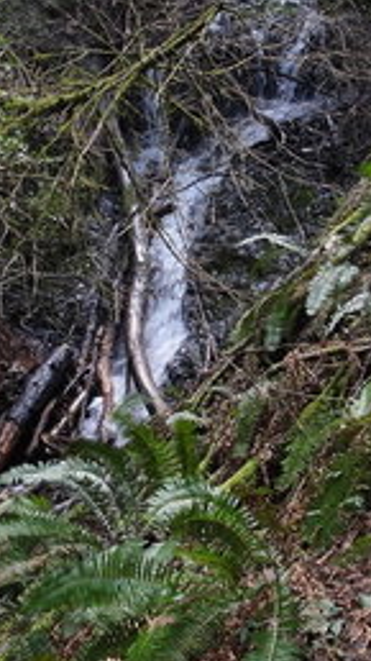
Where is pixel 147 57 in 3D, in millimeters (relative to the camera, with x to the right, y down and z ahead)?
(-324, -2252, 7463)

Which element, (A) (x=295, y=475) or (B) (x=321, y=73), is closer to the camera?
(A) (x=295, y=475)

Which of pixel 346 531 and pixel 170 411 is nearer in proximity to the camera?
pixel 346 531

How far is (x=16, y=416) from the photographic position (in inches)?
301

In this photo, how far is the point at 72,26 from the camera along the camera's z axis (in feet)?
28.6

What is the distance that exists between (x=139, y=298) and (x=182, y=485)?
148 inches

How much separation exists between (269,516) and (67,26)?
6.45m

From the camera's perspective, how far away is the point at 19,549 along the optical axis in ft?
12.7

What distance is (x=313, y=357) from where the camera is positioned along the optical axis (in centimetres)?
480

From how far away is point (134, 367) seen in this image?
6374 mm

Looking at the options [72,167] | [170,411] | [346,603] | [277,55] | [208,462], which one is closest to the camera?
[346,603]

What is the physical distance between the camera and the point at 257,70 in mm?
9920

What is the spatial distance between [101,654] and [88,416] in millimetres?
4450

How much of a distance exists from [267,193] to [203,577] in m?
6.08

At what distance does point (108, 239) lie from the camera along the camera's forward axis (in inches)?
295

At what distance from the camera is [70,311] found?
8.59 meters

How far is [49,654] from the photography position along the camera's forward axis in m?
3.25

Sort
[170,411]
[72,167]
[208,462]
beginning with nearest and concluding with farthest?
[208,462] → [170,411] → [72,167]

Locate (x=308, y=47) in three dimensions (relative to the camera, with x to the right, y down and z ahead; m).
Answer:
(1.23, -2.86, 8.98)

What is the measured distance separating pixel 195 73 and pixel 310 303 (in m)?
3.67

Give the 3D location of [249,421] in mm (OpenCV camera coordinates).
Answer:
(315, 430, 4539)

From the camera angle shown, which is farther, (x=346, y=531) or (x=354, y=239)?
(x=354, y=239)

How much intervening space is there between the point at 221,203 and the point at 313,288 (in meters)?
4.58
